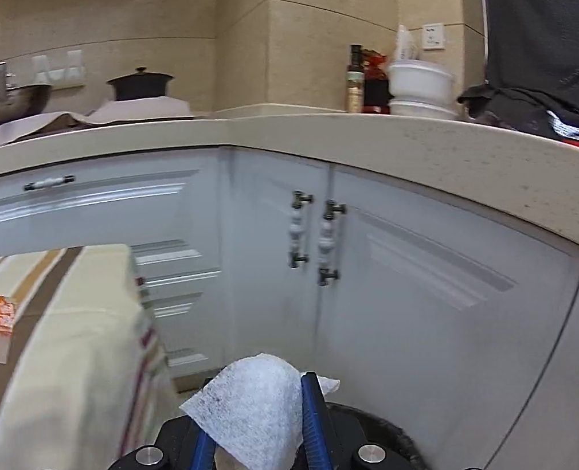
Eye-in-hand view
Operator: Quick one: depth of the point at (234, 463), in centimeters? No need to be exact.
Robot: 9
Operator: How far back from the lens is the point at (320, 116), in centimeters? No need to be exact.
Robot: 42
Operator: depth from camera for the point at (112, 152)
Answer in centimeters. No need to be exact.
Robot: 66
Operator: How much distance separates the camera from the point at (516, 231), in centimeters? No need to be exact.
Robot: 24
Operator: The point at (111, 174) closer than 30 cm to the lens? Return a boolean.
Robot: false
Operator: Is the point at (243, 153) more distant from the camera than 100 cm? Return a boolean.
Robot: false
